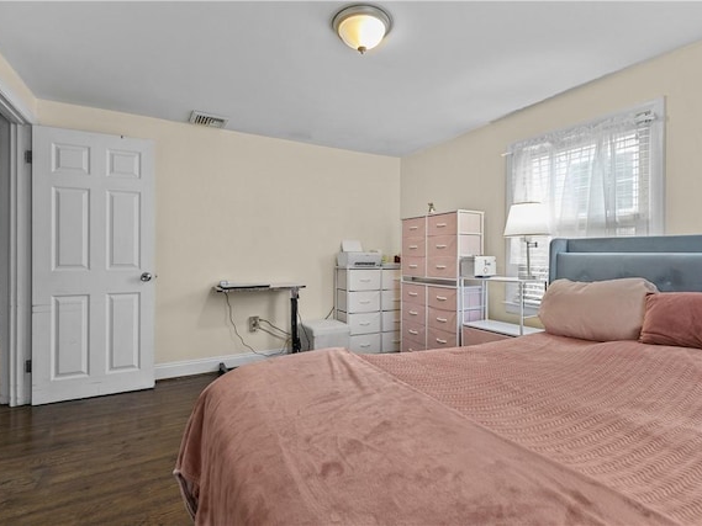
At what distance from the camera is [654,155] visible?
7.61 ft

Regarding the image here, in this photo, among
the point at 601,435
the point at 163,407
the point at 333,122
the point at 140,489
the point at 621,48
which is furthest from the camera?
the point at 333,122

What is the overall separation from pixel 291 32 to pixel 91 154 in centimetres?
203

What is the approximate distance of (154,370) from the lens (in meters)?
3.37

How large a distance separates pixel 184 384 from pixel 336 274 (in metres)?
1.90

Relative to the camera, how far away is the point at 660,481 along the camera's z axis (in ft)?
2.61

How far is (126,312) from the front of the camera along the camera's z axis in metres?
3.15

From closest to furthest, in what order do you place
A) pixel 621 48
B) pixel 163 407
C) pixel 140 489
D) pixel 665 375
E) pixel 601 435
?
pixel 601 435 < pixel 665 375 < pixel 140 489 < pixel 621 48 < pixel 163 407

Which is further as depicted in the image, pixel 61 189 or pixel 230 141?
pixel 230 141

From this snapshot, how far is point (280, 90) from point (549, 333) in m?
2.55

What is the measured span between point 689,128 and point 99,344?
14.5ft

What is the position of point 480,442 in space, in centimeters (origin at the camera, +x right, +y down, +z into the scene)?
(32, 45, 92)

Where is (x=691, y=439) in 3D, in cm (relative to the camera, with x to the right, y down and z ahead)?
(92, 48, 99)

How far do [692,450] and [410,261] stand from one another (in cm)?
307

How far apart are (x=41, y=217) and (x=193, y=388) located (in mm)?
1796

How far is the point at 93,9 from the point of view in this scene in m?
1.95

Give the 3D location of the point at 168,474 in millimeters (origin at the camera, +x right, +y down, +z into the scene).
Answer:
(-954, 1111, 1961)

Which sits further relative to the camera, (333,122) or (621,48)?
(333,122)

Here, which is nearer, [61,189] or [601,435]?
[601,435]

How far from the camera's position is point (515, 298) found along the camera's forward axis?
325cm

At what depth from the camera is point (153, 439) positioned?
7.69 feet

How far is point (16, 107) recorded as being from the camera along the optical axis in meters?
2.64

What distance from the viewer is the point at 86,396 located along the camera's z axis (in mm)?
3008
